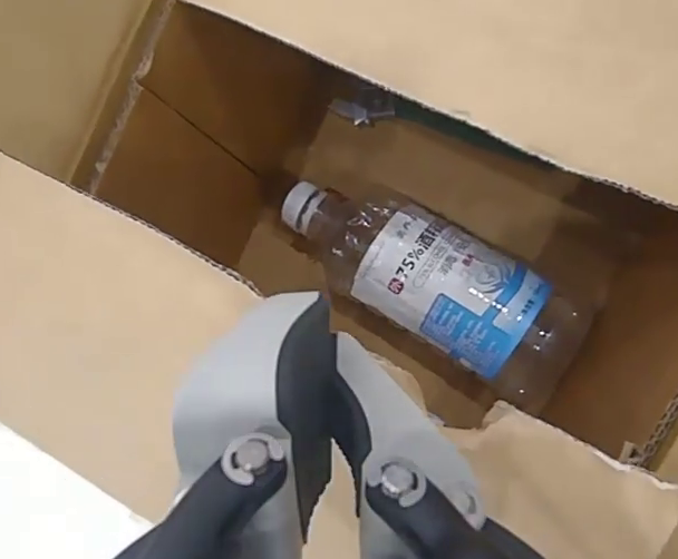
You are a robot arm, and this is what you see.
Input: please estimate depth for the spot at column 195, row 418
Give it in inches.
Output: Approximately 3.8 in.
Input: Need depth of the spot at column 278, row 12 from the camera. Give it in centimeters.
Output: 20.1 cm or so.
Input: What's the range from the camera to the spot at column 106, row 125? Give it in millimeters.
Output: It's roughly 218 mm from the lens.
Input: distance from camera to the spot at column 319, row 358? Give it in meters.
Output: Close to 0.108 m.
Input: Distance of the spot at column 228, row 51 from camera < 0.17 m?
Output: no
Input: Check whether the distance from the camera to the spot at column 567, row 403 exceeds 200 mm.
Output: yes
